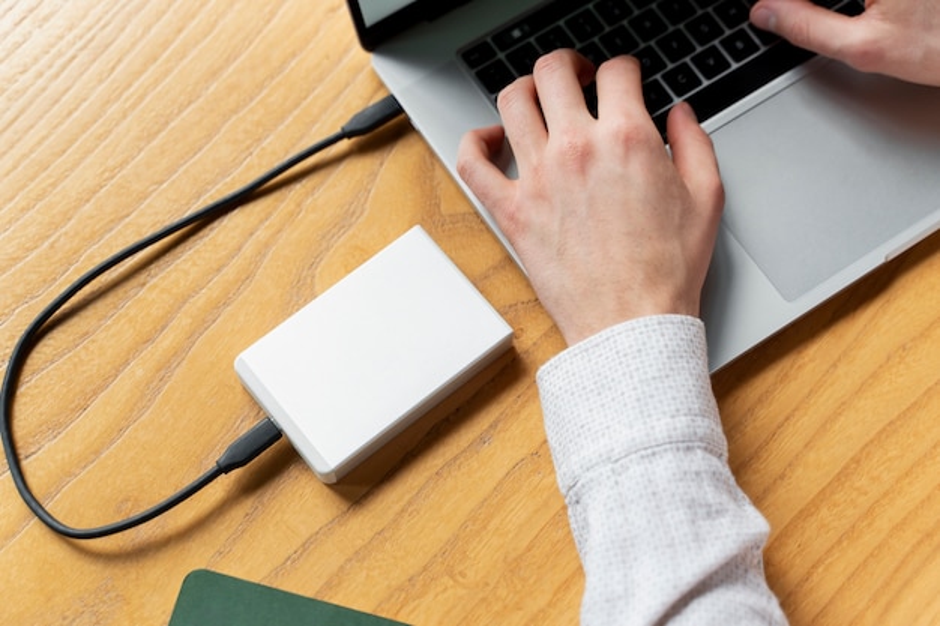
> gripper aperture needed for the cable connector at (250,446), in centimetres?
1.3 centimetres
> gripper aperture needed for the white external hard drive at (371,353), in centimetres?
8.0 centimetres
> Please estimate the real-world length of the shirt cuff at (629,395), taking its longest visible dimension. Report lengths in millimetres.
88 millimetres
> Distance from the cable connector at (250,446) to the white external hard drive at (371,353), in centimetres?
8.0 centimetres
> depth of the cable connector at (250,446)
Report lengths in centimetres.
78.7 centimetres
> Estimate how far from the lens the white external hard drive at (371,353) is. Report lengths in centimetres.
79.0 centimetres
